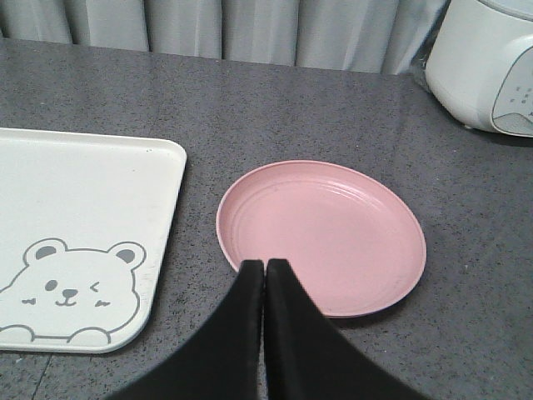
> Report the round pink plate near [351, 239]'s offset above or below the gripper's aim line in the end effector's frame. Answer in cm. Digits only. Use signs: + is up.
-12.2
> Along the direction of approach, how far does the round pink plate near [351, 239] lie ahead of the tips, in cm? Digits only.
25.9
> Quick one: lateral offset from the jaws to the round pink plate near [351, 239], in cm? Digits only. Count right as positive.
8.7
